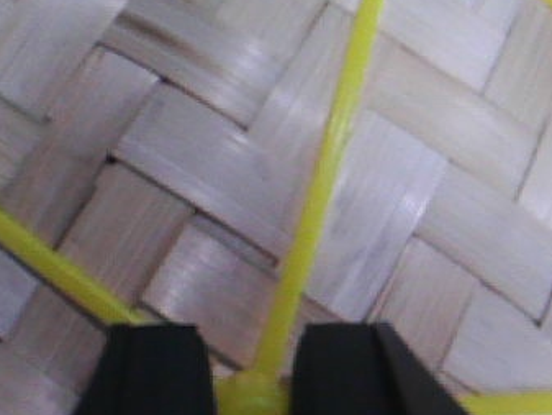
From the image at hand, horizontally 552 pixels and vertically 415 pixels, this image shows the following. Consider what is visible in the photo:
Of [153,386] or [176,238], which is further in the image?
[176,238]

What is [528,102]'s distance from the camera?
0.163m

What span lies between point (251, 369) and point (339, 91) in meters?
0.054

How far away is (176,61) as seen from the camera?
0.146 m

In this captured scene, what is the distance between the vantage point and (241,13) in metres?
0.152

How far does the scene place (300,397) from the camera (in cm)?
10.6

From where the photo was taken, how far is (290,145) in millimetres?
146

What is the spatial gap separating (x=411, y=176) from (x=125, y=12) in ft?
0.202

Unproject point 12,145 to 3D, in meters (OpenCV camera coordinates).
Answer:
(-0.047, -0.011, 0.141)

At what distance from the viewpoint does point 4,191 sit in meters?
0.139

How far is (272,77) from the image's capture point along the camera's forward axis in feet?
0.489

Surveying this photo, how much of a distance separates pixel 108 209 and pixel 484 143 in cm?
7.2

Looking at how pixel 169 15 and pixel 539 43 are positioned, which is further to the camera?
pixel 539 43

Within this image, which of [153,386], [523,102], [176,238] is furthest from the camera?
[523,102]

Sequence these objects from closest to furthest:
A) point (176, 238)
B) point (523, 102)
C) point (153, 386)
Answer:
point (153, 386) < point (176, 238) < point (523, 102)

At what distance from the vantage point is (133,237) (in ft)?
0.452

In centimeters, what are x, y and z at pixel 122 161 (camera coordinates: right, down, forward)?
(-2.7, -0.8, 14.1)

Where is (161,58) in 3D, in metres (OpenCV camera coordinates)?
(-0.021, -0.027, 0.146)

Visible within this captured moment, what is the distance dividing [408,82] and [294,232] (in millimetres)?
39

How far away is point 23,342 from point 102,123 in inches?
1.56

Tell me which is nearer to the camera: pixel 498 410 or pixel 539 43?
pixel 498 410

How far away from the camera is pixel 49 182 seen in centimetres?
13.9
